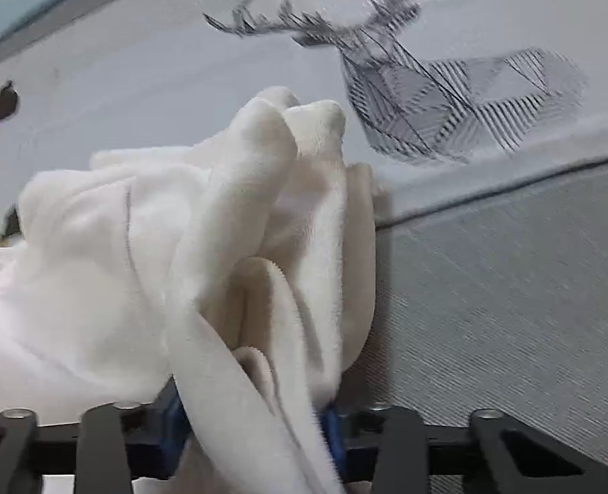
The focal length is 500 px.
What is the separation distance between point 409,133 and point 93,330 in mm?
163

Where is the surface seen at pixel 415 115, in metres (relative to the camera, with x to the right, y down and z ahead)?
(0.055, -0.064, 0.235)

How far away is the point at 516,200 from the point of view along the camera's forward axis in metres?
0.20

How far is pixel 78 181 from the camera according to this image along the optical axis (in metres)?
0.20

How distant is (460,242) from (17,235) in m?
0.25

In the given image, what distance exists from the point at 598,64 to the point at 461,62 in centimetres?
7.9

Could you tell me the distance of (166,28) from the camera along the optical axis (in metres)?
0.35

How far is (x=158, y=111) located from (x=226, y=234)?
0.20 meters

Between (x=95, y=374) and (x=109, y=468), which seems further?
(x=95, y=374)

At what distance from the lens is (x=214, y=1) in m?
0.35

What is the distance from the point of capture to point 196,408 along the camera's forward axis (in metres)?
0.10

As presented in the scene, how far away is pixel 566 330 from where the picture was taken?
0.17 meters

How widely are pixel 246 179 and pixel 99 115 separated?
0.766ft

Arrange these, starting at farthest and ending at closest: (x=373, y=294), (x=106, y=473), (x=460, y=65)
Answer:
(x=460, y=65) → (x=373, y=294) → (x=106, y=473)

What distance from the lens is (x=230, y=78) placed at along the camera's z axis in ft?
0.95

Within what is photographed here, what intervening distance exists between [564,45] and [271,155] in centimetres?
20.7

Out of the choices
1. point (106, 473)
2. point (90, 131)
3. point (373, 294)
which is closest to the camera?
point (106, 473)

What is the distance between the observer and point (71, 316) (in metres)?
0.16

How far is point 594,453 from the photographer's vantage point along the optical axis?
140mm

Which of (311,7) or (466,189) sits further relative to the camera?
(311,7)

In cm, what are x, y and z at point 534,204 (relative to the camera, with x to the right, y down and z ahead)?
(9.7, -1.8, 19.4)

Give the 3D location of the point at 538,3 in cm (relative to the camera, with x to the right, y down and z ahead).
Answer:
(14.9, -15.1, 26.1)

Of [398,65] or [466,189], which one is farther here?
[398,65]
